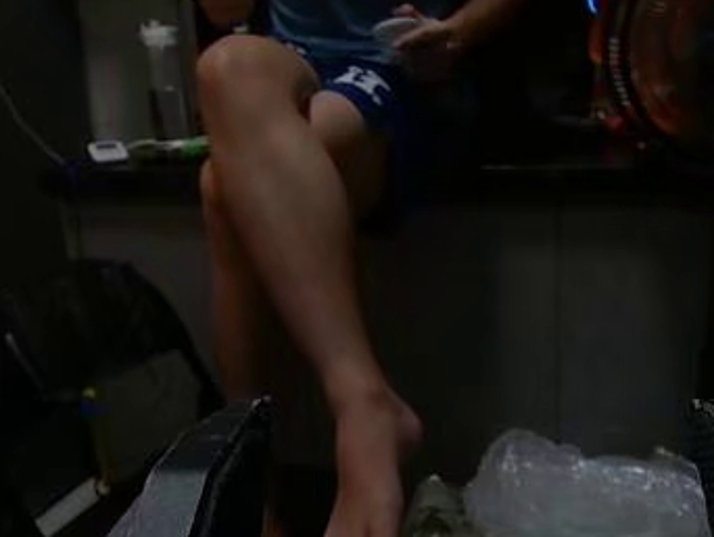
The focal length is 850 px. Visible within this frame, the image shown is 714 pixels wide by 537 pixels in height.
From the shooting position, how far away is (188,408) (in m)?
1.476

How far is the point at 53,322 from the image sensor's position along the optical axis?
1.036 metres

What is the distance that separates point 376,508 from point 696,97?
24.52 inches

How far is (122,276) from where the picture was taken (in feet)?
3.790

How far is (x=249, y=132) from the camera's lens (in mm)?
900

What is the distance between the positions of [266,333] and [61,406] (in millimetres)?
293

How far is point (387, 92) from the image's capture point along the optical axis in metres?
1.088

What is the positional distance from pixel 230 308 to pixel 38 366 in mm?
245

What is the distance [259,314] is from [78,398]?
0.276 m

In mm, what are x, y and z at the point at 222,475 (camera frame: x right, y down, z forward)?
(-14, 21, 87)

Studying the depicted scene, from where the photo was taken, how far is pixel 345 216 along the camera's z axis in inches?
35.47

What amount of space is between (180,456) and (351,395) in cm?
74.0

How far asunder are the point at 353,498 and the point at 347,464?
3.7 centimetres

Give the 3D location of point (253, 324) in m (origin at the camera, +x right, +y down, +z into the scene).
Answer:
(-0.115, 0.064, 0.957)

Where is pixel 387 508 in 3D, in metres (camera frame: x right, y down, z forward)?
(0.027, 0.215, 0.747)

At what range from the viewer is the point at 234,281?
95.6cm

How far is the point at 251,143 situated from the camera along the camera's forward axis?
0.898 metres

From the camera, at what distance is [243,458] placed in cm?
9.4
